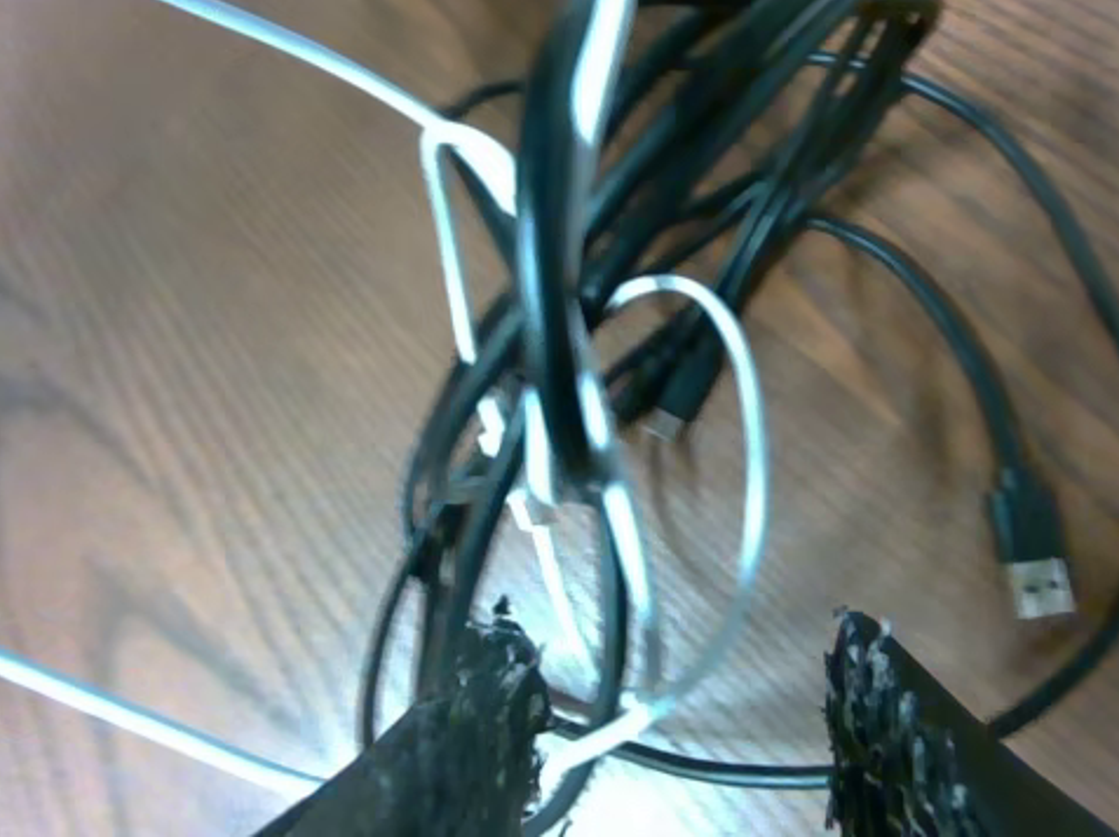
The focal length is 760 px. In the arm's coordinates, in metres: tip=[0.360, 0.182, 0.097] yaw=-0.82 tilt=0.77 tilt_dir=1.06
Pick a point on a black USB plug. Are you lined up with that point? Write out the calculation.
Black USB plug: pixel (1021, 500)
Spot straight below the gripper: (786, 668)
Gap right in the image: about 0.059 m
Gap up in the image: about 0.040 m
Image right, in the arm's axes = (cos(yaw), sin(yaw)) = (cos(-0.82), sin(-0.82)) = (0.682, -0.731)
Image up, in the arm's axes = (-sin(yaw), cos(yaw)) = (0.731, 0.682)
Move = gap right * image right + gap up * image up = 0.059 * (0.682, -0.731) + 0.040 * (0.731, 0.682) = (0.069, -0.016) m
New position = tip + move = (0.360, 0.182) + (0.069, -0.016) = (0.429, 0.166) m
Length of the move = sqrt(0.069^2 + (-0.016)^2) = 0.071 m
Lined up (within 0.02 m)? 0.071 >= 0.02, so no
